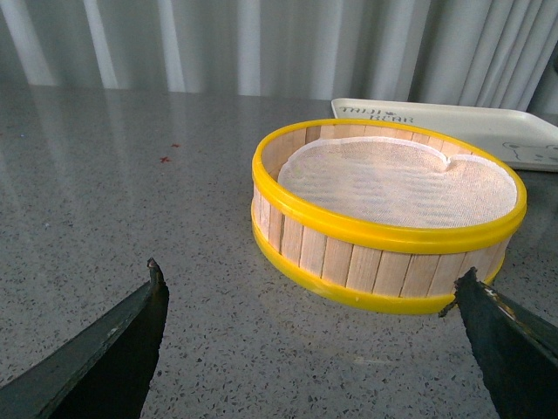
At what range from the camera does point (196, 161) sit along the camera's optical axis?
432 mm

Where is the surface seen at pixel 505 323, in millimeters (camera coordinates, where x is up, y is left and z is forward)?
(-25, -53, 80)

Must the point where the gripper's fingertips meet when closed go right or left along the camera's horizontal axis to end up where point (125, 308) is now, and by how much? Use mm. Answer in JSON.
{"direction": "left", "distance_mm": 45}

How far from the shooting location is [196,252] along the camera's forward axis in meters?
0.279

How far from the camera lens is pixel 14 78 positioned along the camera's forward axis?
2.349ft

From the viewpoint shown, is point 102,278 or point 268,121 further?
point 268,121

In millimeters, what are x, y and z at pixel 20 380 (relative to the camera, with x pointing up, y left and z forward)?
(-30, 46, 62)

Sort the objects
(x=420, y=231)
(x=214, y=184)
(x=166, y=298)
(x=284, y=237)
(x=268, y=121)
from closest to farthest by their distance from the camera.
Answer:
(x=166, y=298)
(x=420, y=231)
(x=284, y=237)
(x=214, y=184)
(x=268, y=121)

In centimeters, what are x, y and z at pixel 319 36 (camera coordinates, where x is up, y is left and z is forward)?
(34.4, -7.8, 66.7)

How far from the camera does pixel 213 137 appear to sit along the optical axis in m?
0.505

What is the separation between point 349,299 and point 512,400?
0.155 m

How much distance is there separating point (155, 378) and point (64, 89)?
73.5 centimetres

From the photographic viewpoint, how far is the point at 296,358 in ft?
0.661

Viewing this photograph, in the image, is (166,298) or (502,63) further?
(502,63)

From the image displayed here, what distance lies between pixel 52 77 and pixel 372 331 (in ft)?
2.617

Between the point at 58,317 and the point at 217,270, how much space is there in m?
0.106

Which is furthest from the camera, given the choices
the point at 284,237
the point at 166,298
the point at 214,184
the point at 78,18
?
the point at 78,18

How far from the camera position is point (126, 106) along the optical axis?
63.3 centimetres

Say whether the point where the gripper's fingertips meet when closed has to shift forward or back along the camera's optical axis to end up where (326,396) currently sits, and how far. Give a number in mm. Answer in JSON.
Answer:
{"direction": "forward", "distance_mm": 81}

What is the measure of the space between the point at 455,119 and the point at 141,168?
22.67 inches

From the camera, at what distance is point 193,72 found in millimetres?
696

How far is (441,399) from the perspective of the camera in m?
0.184

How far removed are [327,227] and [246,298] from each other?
0.250ft

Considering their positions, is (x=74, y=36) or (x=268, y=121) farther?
(x=74, y=36)

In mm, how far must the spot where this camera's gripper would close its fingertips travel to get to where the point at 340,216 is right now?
118

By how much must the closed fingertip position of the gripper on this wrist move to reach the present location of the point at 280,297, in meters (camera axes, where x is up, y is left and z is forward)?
(-0.036, 0.008, 0.140)

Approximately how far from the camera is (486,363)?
8.7cm
